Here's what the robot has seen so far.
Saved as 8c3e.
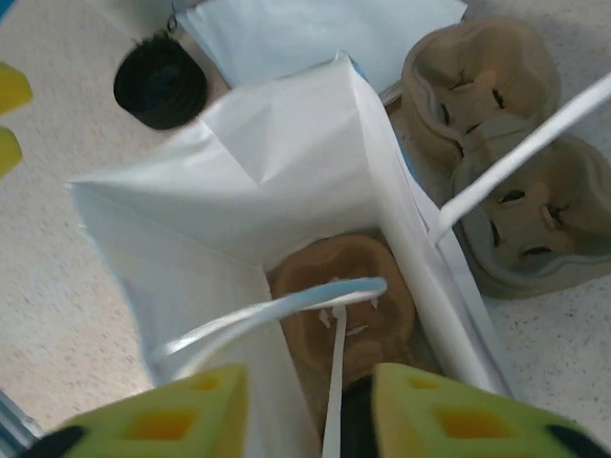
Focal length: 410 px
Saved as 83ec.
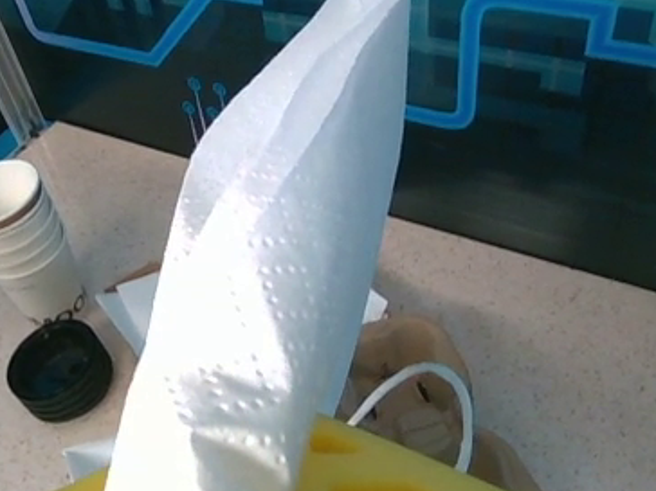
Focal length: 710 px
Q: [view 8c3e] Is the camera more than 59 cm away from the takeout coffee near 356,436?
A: no
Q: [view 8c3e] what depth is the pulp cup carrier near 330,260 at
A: approx. 35.5 cm
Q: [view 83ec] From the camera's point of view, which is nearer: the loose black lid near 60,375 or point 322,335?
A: point 322,335
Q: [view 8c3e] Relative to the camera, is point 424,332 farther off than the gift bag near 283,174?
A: yes
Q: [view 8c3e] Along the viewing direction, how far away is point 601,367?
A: approx. 32.3 cm
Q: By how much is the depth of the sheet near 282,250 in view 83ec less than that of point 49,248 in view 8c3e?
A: 38.9 cm
